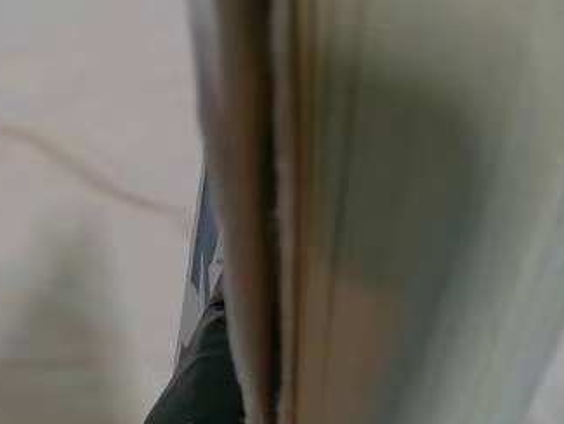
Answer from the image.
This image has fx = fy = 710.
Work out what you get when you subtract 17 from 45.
28
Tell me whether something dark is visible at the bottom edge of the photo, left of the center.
Yes
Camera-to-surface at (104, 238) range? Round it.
From the viewpoint of this photo, the surface at (104, 238) is 44 cm away.
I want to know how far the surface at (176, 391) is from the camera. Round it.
From where the picture was taken, the surface at (176, 391) is about 8 cm away.
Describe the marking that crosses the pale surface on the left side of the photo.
A blurry reddish-brown curved line
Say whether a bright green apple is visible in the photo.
No
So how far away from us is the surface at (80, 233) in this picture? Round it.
The camera depth at the surface at (80, 233) is 44 cm.
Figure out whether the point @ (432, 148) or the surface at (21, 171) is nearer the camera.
Of the surface at (21, 171) and the point @ (432, 148), nearest the camera position is the point @ (432, 148).
